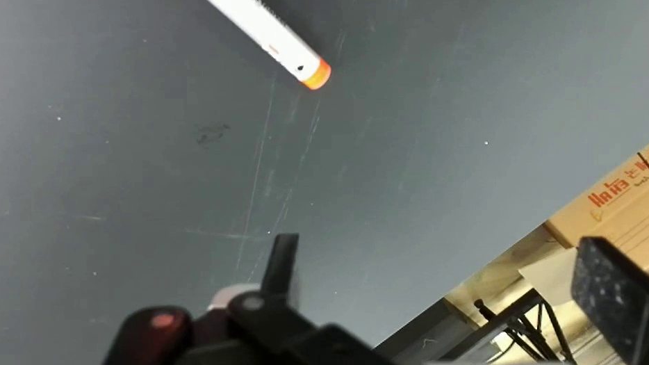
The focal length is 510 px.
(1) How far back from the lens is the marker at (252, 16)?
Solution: ~253 mm
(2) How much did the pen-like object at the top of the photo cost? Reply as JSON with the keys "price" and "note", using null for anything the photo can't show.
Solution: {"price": null, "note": "The photo doesn't show what it cost."}
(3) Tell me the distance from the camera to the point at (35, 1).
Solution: ~233 mm
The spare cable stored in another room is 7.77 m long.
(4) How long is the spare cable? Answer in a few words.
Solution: 7.77 m
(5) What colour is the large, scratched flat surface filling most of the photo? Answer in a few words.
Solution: Dark grey
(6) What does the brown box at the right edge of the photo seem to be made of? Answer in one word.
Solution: Cardboard
